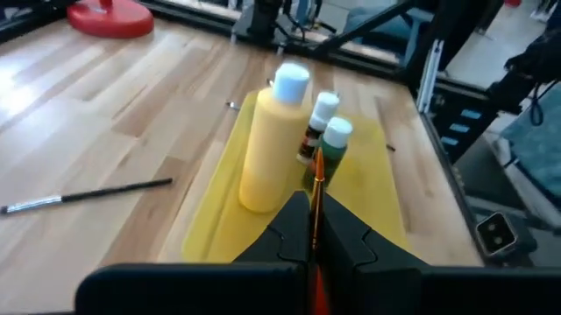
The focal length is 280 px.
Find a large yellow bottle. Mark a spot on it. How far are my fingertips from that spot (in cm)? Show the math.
Where the fingertips would meet: at (308, 209), depth ≈ 11.0 cm
Large yellow bottle: at (281, 116), depth ≈ 22.8 cm
Ahead = object depth - fingertip depth = 22.8 - 11.0 = 11.8 cm
Right of the fingertips ≈ -1.0 cm
Down from the fingertips ≈ -5.4 cm
Distance = √(ahead² + right² + down²) = √(11.8² + (-1.0)² + (-5.4)²) = 13.0 cm
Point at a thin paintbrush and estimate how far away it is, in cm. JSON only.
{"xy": [53, 200], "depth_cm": 27.5}
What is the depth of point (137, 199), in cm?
29.8
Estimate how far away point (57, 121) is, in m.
0.350
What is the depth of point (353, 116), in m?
0.517
